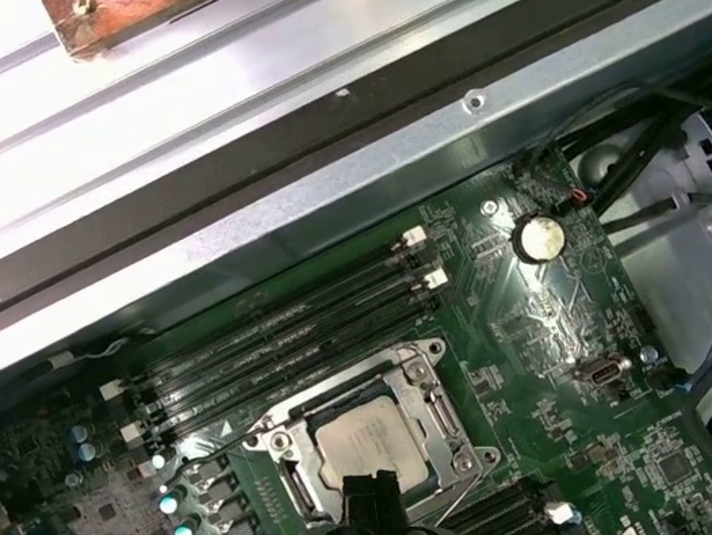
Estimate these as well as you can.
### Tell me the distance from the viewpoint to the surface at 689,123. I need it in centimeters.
26.3 centimeters.

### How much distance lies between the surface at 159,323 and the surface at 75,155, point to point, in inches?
4.1 inches.

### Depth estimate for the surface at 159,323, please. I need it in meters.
0.243 meters.

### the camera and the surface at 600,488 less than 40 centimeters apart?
Yes.

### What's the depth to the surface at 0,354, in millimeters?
97 millimeters.

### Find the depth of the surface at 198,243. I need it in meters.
0.099 meters.

